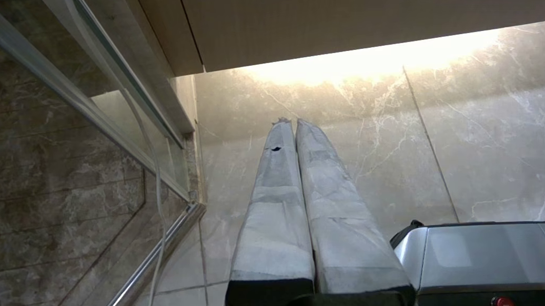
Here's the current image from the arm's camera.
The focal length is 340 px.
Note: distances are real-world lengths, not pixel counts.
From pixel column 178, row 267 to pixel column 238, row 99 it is 443 mm.
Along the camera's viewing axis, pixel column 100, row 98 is 370 mm out.
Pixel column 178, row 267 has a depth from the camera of 731 mm.
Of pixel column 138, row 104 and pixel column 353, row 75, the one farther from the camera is pixel column 353, row 75.
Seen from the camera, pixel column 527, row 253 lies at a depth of 522 mm.
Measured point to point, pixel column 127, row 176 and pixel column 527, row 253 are 788 mm apart.
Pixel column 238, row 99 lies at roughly 902 mm from the camera.
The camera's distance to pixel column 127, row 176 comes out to 792 mm.
